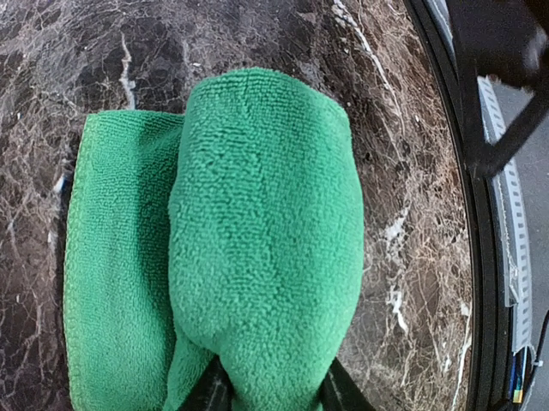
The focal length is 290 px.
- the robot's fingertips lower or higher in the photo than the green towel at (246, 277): lower
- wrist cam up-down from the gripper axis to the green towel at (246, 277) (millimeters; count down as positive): -39
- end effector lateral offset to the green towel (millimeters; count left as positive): +8
